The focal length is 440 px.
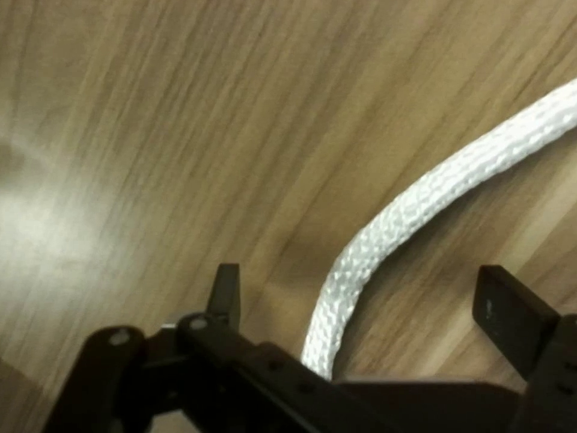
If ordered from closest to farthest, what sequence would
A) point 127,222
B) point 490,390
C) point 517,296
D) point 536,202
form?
1. point 490,390
2. point 517,296
3. point 536,202
4. point 127,222

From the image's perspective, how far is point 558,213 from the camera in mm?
159

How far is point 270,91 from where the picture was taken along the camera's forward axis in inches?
6.39

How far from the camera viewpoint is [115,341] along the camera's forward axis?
0.337 ft

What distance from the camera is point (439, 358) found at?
0.176 metres

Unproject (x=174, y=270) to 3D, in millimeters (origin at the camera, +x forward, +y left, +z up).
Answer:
(183, 48, -23)

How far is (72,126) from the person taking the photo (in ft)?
0.574

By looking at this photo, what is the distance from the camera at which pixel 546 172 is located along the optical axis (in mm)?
156

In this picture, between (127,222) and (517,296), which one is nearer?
(517,296)

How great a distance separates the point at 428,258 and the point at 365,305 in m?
0.030

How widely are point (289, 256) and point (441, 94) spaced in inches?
3.20

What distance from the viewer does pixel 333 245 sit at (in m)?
0.172

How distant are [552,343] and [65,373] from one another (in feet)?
0.644

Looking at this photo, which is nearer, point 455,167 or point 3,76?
point 455,167

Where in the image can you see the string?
(431, 195)

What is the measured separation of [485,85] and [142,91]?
12.4 centimetres

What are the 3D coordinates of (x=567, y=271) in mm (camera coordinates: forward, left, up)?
(162, -101, -20)

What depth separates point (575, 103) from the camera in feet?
0.463
